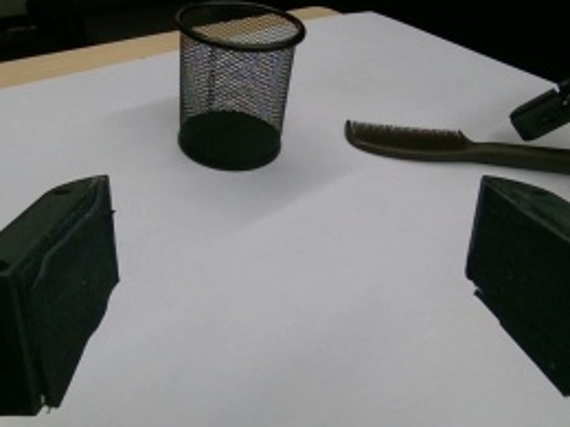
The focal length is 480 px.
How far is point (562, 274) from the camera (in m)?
0.08
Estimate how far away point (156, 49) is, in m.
0.57
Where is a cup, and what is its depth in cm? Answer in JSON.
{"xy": [237, 99], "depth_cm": 32.4}
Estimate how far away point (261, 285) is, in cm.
27.7
